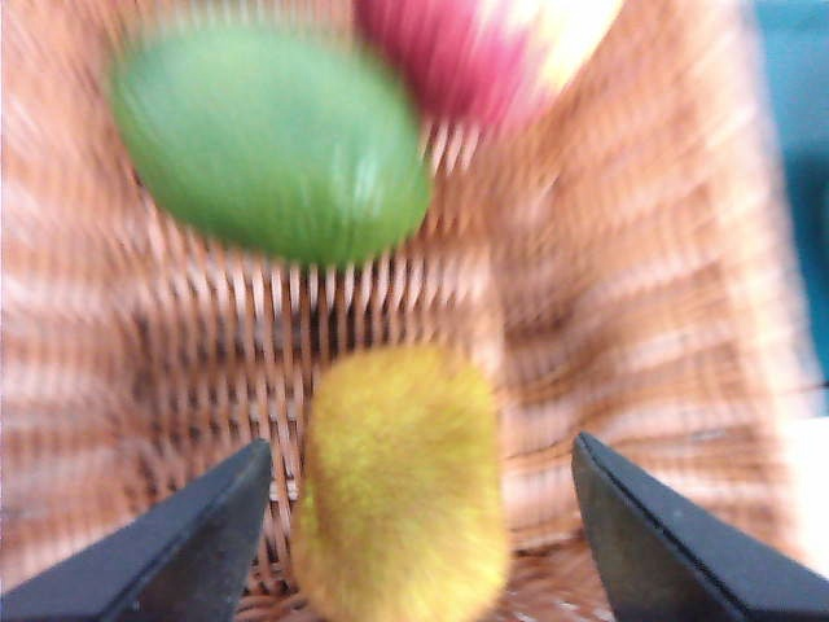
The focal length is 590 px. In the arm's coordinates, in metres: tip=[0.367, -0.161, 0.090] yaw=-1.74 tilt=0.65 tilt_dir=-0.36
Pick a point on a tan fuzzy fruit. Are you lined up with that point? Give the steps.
Tan fuzzy fruit: at (403, 487)
Where the gripper would land if lowered straight down: (417, 456)
Error right in the image ~ -0.003 m
Error up in the image ~ -0.007 m
Image right, in the arm's axes = (cos(yaw), sin(yaw)) = (cos(-1.74), sin(-1.74)) = (-0.168, -0.986)
Image up, in the arm's axes = (-sin(yaw), cos(yaw)) = (0.986, -0.168)
Move = error right * image right + error up * image up = -0.003 * (-0.168, -0.986) + (-0.007) * (0.986, -0.168) = (-0.006, 0.004) m
Goal = tip + move = (0.367, -0.161) + (-0.006, 0.004) = (0.361, -0.157) m
Length of the move = sqrt((-0.006)**2 + 0.004**2) = 0.007 m
Lined up (within 0.02 m)? 0.007 < 0.02, so yes
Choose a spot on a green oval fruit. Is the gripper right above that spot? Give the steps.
Green oval fruit: at (272, 143)
Where the gripper would land if lowered straight down: (417, 456)
Error right in the image ~ -0.035 m
Error up in the image ~ 0.071 m
Image right, in the arm's axes = (cos(yaw), sin(yaw)) = (cos(-1.74), sin(-1.74)) = (-0.168, -0.986)
Image up, in the arm's axes = (-sin(yaw), cos(yaw)) = (0.986, -0.168)
Move = error right * image right + error up * image up = -0.035 * (-0.168, -0.986) + 0.071 * (0.986, -0.168) = (0.076, 0.023) m
Goal = tip + move = (0.367, -0.161) + (0.076, 0.023) = (0.443, -0.138) m
Length of the move = sqrt(0.076**2 + 0.023**2) = 0.079 m
Lined up (within 0.02 m)? 0.079 >= 0.02, so no
